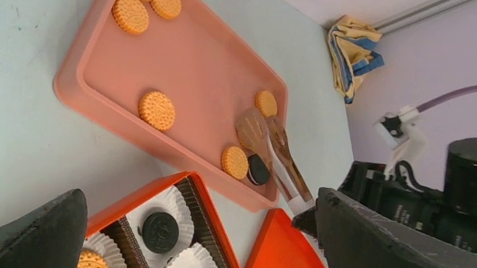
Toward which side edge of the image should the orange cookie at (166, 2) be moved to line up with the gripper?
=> Right.
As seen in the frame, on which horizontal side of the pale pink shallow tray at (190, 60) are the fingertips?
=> Right.
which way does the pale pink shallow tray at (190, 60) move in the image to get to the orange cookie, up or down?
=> Up.
